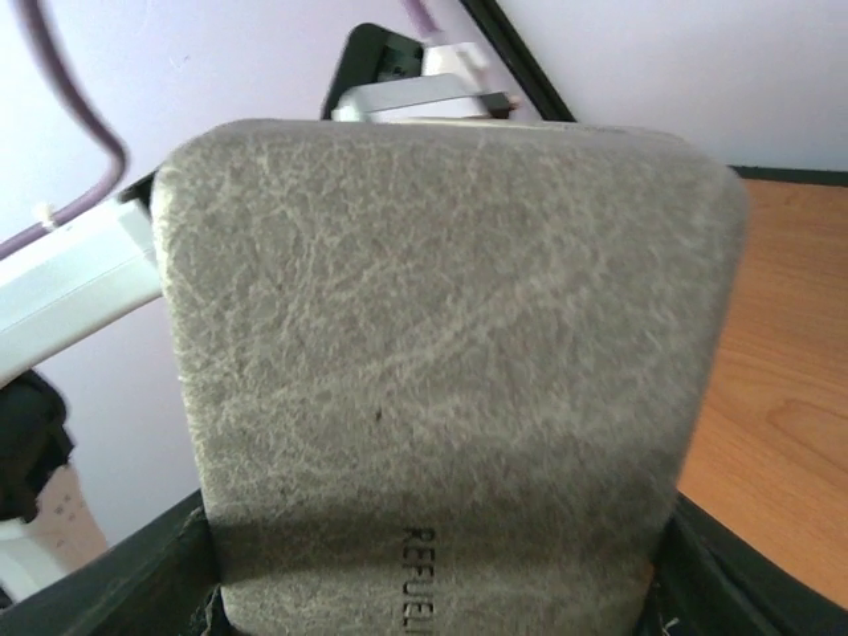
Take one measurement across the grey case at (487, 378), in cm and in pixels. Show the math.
Real size ≈ 6.4 cm
Endpoints: (182, 378), (706, 378)
Apparent size = 706 − 182 = 524 px
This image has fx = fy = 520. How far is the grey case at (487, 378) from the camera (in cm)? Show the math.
Distance = focal length × real size / apparent size = 520 × 6.4 / 524 = 6.4 cm
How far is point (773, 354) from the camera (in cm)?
37.8
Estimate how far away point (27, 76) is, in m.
0.540
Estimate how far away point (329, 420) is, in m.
0.064
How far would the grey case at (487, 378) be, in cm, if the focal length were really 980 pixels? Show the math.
Distance = focal length × real size / apparent size = 980 × 6.4 / 524 = 12.0 cm
